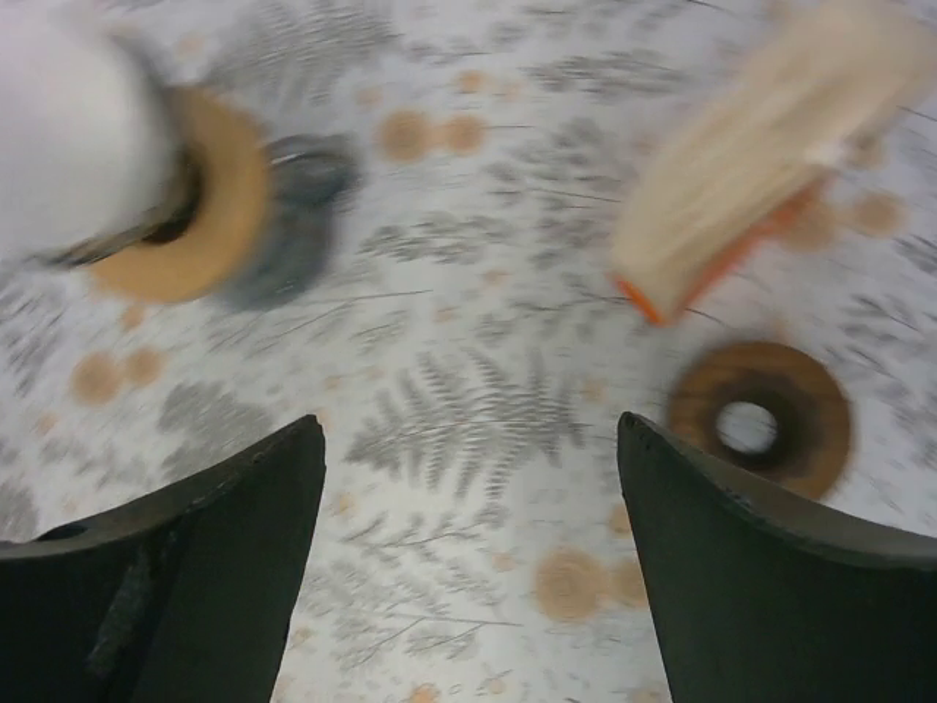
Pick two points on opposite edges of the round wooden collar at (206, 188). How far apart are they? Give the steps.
True size ≈ 10.9 cm
Endpoints: (150, 301), (244, 115)
Apparent size = √((244 − 150)² + (301 − 115)²) = 208 px
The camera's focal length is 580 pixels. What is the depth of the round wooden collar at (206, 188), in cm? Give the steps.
Distance = focal length × true size / apparent size = 580 × 10.9 / 208 = 30.4 cm
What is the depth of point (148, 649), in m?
0.069
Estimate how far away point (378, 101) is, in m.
0.401
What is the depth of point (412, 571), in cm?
36.9
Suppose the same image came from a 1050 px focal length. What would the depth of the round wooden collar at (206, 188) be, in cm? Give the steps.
Distance = focal length × true size / apparent size = 1050 × 10.9 / 208 = 55.0 cm
